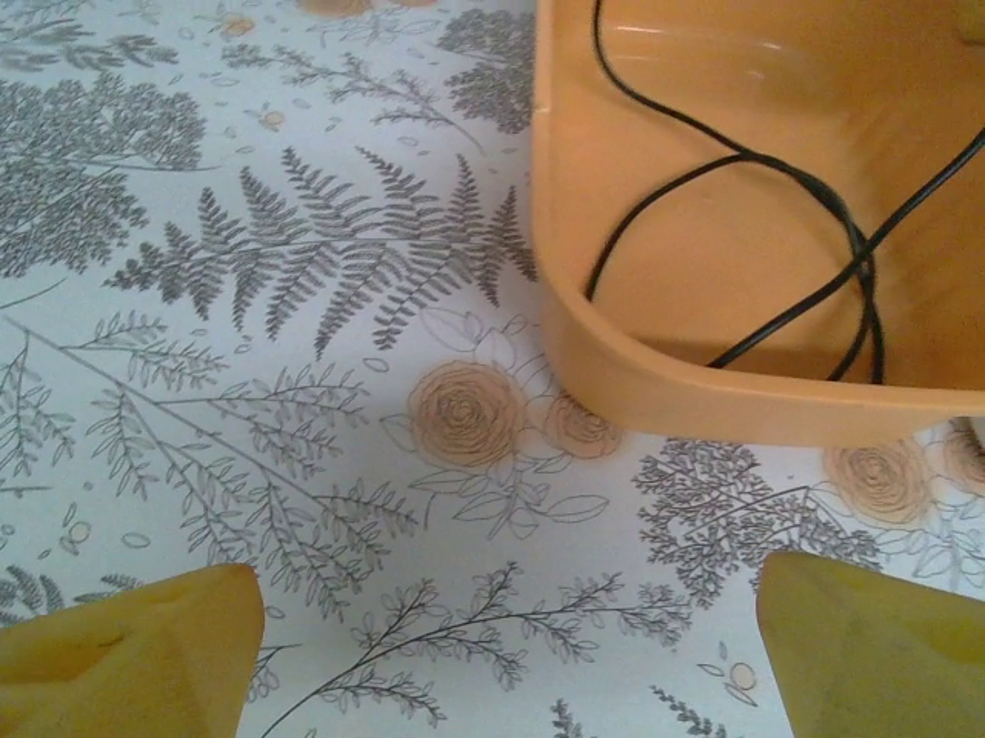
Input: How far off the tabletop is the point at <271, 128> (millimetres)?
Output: 0
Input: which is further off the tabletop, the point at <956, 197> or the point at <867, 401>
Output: point at <867, 401>
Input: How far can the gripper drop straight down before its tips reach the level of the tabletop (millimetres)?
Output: 91
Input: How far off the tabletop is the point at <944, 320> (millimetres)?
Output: 25
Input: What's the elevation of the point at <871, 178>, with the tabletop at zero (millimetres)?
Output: 16
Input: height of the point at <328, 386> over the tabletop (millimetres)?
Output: 0
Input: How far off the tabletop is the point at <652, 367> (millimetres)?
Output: 66
